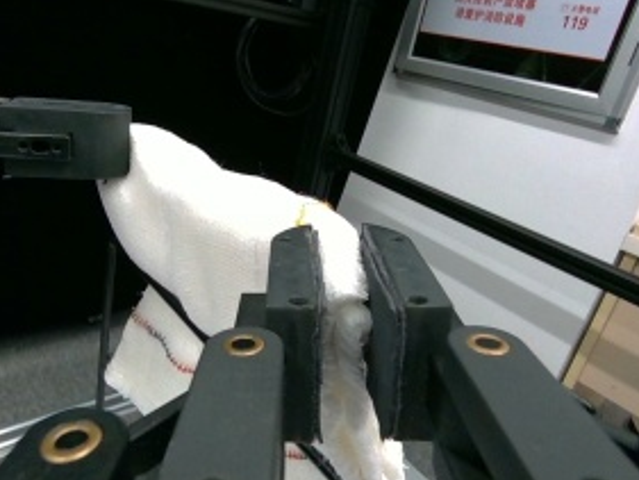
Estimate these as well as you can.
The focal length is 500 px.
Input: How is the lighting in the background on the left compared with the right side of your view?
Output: Much darker on the left
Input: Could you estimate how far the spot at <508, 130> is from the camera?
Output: 128 cm
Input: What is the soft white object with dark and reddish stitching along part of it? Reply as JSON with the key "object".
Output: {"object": "cloth"}
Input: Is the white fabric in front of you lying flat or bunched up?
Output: The white fabric is bunched up and hanging rather than lying flat.
